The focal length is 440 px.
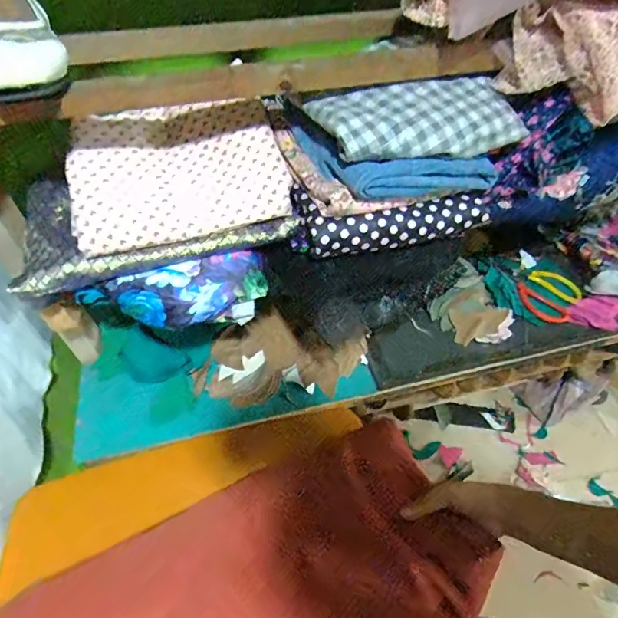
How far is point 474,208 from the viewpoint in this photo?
543 mm

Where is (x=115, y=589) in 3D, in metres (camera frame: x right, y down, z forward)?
(-0.181, 0.262, 0.408)

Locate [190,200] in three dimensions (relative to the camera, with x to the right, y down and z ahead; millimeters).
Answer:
(-139, -128, 514)

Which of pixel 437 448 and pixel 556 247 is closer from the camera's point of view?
pixel 556 247

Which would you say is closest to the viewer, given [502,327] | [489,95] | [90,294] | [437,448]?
[489,95]

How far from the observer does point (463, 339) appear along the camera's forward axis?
2.648 feet

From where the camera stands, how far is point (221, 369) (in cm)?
75.4

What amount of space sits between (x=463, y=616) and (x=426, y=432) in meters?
0.907

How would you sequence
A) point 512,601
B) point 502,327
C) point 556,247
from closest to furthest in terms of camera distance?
point 502,327
point 556,247
point 512,601

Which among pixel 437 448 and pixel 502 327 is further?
pixel 437 448

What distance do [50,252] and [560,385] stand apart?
51.95 inches

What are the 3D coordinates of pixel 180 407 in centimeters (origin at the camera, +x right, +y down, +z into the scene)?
(-22.5, 17.3, 76.4)

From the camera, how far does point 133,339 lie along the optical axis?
770 mm

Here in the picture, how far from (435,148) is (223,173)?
249 mm

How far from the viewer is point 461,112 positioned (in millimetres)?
481

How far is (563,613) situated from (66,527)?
111.9cm

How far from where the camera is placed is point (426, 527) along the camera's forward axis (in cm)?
45.6

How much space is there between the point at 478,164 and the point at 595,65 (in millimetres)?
143

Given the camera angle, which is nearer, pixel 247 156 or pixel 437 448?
pixel 247 156

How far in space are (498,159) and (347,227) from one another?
8.85 inches

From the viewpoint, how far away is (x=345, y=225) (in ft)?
1.688

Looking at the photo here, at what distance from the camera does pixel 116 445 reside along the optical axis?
2.405 ft

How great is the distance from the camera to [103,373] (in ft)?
2.486
